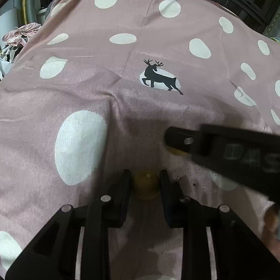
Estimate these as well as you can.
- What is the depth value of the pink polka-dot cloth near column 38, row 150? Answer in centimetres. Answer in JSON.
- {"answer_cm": 11.5}
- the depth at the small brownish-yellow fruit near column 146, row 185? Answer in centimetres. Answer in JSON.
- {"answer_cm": 10.4}
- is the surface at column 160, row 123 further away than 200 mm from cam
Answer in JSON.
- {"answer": false}
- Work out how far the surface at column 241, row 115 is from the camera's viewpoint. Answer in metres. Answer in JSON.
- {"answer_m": 0.154}
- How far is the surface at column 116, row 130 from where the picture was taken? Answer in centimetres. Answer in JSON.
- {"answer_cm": 13.1}
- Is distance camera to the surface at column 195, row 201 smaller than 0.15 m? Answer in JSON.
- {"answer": true}
